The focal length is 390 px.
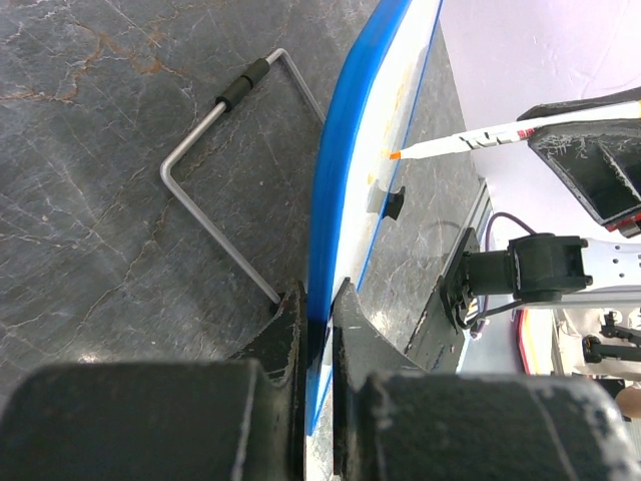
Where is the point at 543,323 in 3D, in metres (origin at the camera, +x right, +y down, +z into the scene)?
(0.591, 0.223, 1.064)

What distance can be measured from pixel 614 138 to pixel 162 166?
8.99 inches

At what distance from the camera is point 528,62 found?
2.188 feet

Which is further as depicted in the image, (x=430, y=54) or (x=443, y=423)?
(x=430, y=54)

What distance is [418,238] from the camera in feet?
1.523

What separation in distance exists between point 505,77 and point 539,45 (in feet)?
0.222

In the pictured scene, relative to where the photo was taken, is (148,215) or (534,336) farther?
(534,336)

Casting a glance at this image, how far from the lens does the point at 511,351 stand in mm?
819

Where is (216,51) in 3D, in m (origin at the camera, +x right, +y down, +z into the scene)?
(-0.066, -0.113, 0.233)

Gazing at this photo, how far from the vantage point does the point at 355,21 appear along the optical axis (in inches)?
15.50

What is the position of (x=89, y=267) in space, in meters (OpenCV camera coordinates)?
(-0.097, 0.011, 0.160)

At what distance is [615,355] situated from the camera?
133.4 centimetres

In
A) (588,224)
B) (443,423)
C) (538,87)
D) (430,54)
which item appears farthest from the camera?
(588,224)

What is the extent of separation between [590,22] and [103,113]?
0.733 m

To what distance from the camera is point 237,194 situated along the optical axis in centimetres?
23.3

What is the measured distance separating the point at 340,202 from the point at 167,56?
0.524 ft

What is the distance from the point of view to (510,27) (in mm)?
654

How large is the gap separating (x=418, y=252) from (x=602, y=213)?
237 millimetres

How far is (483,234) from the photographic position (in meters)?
0.738

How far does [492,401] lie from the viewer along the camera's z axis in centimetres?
3.6

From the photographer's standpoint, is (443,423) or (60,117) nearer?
(443,423)

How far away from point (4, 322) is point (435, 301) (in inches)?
16.92

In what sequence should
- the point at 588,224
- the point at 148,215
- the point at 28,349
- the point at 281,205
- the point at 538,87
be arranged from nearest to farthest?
1. the point at 28,349
2. the point at 148,215
3. the point at 281,205
4. the point at 538,87
5. the point at 588,224
